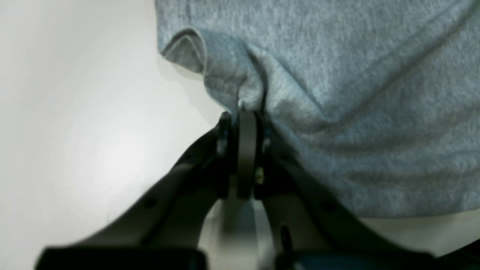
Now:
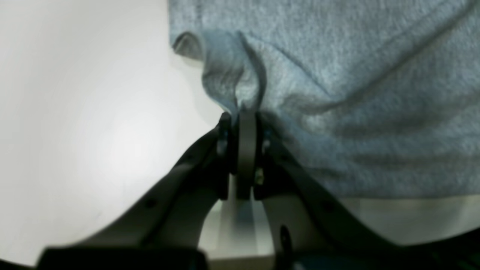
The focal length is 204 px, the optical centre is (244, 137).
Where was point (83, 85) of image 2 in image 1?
[69, 95]
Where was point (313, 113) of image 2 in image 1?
[307, 130]
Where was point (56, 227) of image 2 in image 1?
[38, 242]
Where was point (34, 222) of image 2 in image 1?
[14, 237]
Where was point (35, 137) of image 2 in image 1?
[18, 148]
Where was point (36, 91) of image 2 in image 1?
[20, 100]
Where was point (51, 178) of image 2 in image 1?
[34, 191]
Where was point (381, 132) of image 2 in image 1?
[372, 148]
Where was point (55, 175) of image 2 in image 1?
[37, 188]
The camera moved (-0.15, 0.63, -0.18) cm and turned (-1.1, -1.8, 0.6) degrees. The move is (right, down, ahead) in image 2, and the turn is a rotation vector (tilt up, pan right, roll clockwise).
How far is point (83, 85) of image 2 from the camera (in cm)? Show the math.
In image 1: (69, 95)
Lens distortion: small
With the camera's turn undone = (69, 95) rotated by (1.1, 1.8, -0.6) degrees = (79, 94)
Disparity in y = 94 − 85 = 9 px, too small to triangulate
Depth by eye ≈ 13.4 cm
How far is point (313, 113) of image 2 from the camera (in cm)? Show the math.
In image 1: (307, 130)
Lens distortion: small
With the camera's turn undone = (307, 130) rotated by (1.1, 1.8, -0.6) degrees = (314, 125)
Disparity in y = 125 − 113 = 12 px
Pixels from centre = 125 − 137 = -12 px
Depth = (focal length × move down − pixels from centre × move ahead) ÷ disparity = (204 × 0.63 − (-12) × (-0.18)) ÷ 12 = (128.52 − 2.16) ÷ 12 = 126.36 ÷ 12 = 10.5 cm
